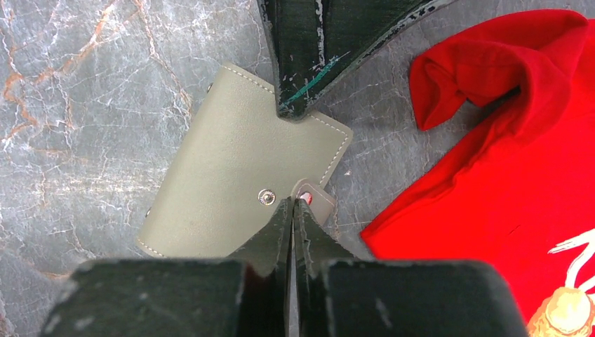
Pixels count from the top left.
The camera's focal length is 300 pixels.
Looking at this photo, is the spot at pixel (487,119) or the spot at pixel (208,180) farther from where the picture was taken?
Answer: spot at pixel (487,119)
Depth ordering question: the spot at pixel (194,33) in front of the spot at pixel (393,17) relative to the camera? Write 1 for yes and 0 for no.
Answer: 0
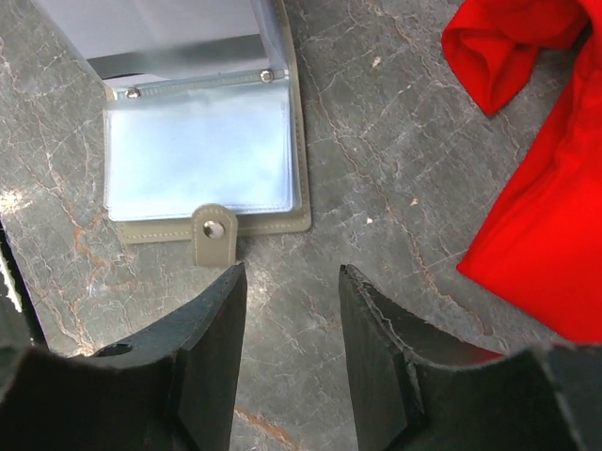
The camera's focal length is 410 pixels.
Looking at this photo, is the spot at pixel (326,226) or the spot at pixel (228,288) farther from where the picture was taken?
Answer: spot at pixel (326,226)
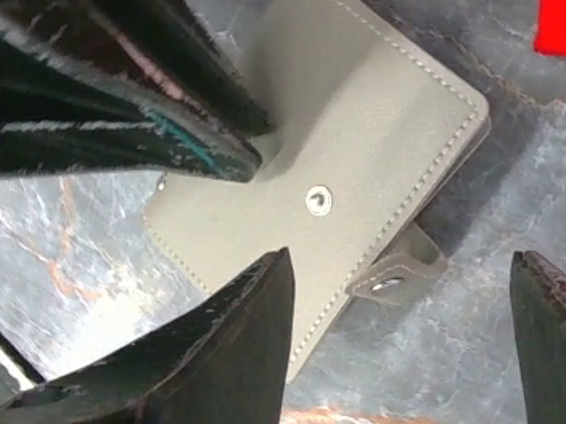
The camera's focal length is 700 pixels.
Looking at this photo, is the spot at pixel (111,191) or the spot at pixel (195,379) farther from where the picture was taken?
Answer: spot at pixel (111,191)
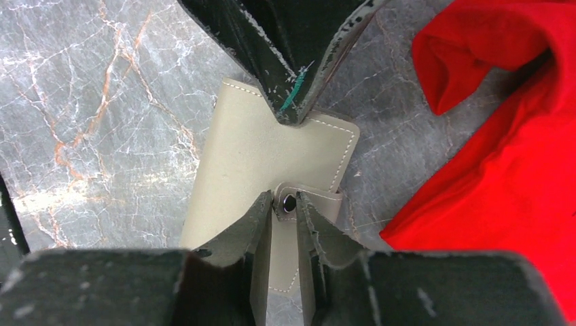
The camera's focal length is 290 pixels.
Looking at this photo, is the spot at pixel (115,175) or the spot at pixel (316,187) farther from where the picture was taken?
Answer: spot at pixel (115,175)
